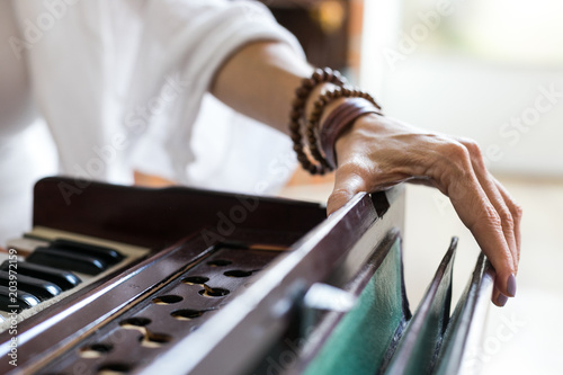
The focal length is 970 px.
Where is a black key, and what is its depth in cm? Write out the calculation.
Location: (66, 260)
Edge pixels: (27, 257), (106, 267)
Size in the image = √((106 - 27)² + (267 - 257)²) = 80 px
Physical size ≈ 5.5 cm
Distance from the camera = focal length × physical size / size in the image = 970 × 5.5 / 80 = 66.7 cm
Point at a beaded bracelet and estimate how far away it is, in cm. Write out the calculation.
Location: (301, 110)
Edge pixels: (301, 164), (319, 69)
Size in the image = √((319 - 301)² + (164 - 69)²) = 97 px
Physical size ≈ 8.0 cm
Distance from the camera = focal length × physical size / size in the image = 970 × 8.0 / 97 = 80.0 cm
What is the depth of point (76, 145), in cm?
95.0
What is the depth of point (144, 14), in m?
0.941
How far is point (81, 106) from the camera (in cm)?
94.2
